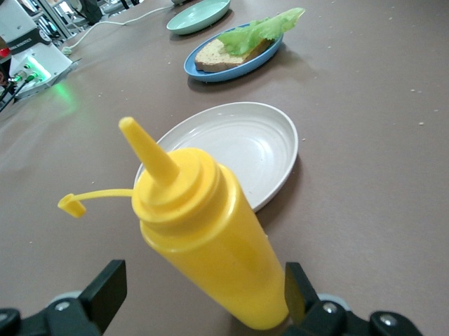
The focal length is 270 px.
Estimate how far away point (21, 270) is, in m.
0.33
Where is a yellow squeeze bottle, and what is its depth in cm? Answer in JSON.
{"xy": [193, 211], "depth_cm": 9.4}
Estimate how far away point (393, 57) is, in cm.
35.8
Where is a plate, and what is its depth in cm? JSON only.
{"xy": [250, 136], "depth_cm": 34.0}
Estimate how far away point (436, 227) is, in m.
0.20
